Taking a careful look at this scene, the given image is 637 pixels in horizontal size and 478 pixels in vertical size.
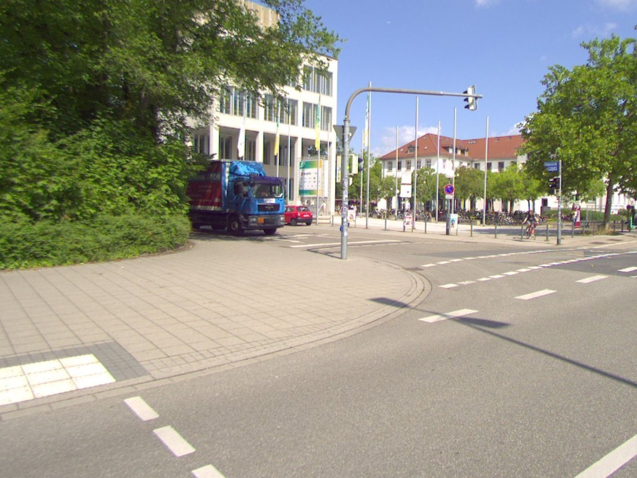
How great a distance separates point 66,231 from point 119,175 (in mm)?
4953

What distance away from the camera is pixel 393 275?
11344mm

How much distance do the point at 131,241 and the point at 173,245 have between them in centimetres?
217

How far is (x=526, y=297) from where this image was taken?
869cm

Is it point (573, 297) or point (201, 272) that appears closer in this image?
point (573, 297)

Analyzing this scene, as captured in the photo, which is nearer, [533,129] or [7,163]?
[7,163]

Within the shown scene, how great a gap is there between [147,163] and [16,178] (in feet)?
18.9

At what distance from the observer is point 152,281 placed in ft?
30.0

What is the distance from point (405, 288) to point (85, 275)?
607 cm

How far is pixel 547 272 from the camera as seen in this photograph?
1183cm

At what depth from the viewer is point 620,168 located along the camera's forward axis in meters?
25.9

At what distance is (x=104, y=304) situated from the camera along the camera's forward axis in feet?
23.9

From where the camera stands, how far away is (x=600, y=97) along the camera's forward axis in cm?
2626

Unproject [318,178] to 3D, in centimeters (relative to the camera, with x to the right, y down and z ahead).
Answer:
(3, -451, 3781)

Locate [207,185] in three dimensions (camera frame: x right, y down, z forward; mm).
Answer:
(-5979, -2795, 26747)

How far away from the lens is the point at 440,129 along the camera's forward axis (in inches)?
1901

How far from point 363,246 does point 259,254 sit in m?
5.45

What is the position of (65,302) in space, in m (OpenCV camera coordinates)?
(-3.63, 0.87, 7.36)

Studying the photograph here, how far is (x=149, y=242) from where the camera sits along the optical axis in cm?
1396

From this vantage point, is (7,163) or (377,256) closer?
(7,163)

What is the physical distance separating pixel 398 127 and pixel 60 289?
47543mm

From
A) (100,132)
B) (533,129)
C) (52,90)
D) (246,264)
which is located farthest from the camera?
(533,129)

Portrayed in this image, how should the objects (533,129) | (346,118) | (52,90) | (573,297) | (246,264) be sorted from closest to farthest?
(573,297) < (246,264) < (346,118) < (52,90) < (533,129)
